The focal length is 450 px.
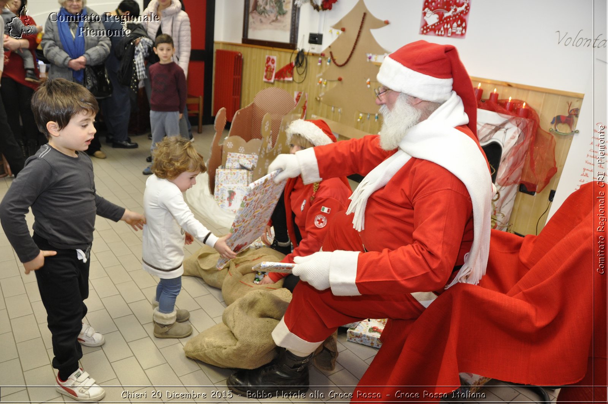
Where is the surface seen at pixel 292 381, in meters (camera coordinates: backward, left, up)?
(-2.04, 0.05, -0.80)

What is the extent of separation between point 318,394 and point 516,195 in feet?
8.72

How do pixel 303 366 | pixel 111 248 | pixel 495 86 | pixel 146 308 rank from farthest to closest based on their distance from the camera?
pixel 495 86
pixel 111 248
pixel 146 308
pixel 303 366

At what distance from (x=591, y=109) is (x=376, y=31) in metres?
2.31

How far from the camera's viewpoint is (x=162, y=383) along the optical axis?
2018mm

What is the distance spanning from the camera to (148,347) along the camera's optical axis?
88.3 inches

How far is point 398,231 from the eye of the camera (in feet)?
5.62

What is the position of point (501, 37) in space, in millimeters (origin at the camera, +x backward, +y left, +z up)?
(-3838, -1666, 1388)

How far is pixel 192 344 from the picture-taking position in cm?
216

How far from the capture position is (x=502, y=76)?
390 cm

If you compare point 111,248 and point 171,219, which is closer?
point 171,219

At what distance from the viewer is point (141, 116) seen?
6.30m

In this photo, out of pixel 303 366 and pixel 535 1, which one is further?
pixel 535 1

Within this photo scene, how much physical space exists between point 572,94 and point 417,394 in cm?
282

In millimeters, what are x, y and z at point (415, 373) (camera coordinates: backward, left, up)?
(-1681, -412, -635)

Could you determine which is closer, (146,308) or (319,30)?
(146,308)

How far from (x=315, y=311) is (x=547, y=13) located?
3.13 m

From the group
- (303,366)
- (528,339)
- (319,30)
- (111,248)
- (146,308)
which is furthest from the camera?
(319,30)

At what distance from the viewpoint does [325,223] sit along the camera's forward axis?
2.38 meters

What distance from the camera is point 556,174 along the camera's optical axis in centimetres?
358

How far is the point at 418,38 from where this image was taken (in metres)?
4.40

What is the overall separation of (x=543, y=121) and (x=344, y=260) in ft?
9.24

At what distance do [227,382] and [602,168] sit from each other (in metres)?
2.41
